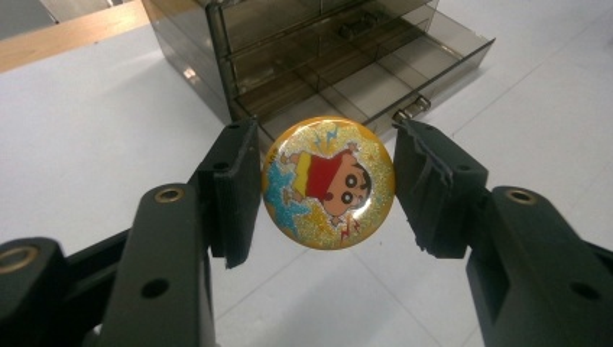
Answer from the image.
how far is the spot at pixel (422, 284) from the drawer box seen at (324, 51) in real life
Use inches. Roughly is fine. Number only.
Answer: 7
Who's closer to the camera, the spot at pixel (378, 127) or the spot at pixel (422, 284)?
Answer: spot at pixel (422, 284)
Camera-to-drawer box seen at (324, 51) range (inches)? Roughly is fine. Number only.
Answer: 10
Can you tell how far the spot at pixel (435, 240) is from the camera (inches)? Roughly is fine. Number only.
Answer: 3
how far away is the spot at pixel (114, 146) from the camera in this shot
Use inches. Roughly is fine. Number only.
Answer: 9
Camera distance of the spot at pixel (366, 60) (inches)? Roughly is fine. Number only.
Answer: 11
